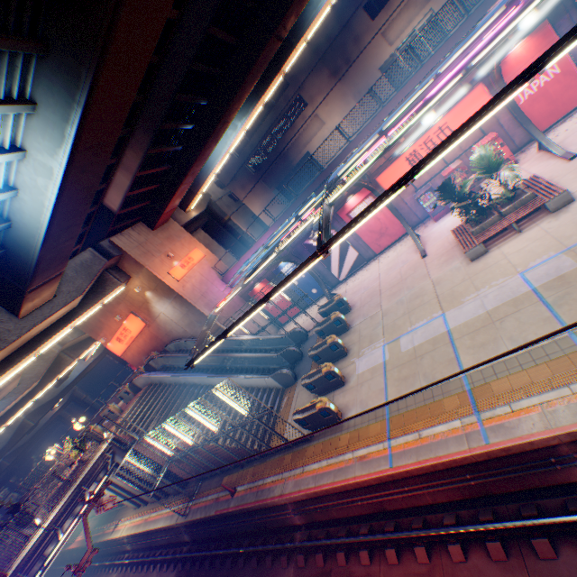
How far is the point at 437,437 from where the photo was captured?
874cm

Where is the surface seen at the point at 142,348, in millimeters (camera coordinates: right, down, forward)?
(-13611, 5604, 26969)

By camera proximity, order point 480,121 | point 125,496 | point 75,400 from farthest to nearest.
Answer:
point 75,400 > point 125,496 > point 480,121

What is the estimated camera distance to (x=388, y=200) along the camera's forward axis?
20.1 feet

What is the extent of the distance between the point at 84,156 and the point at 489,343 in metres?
14.9

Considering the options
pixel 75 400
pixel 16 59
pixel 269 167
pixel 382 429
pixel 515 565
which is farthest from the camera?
pixel 75 400

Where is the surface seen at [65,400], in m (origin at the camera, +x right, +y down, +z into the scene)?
(-49.50, 24.90, 64.00)

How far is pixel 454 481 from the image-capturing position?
27.4 ft

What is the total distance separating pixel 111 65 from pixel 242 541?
1944 cm

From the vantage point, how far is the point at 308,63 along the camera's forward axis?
107 ft

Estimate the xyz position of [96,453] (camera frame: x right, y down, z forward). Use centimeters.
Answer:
(-1164, 1005, 1753)

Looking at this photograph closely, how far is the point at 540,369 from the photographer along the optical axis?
25.7ft

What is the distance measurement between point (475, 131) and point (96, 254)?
80.9 feet

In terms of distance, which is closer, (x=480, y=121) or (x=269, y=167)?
(x=480, y=121)

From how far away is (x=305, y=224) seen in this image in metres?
9.90

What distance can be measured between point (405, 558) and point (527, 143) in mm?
19964

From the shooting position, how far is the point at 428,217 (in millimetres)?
19000

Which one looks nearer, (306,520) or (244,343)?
(306,520)

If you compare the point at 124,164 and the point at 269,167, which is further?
the point at 269,167

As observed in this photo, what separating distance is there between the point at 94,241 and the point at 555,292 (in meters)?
26.0

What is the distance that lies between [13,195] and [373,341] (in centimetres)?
1590

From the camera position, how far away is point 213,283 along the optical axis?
25016 millimetres

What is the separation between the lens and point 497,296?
1059 cm
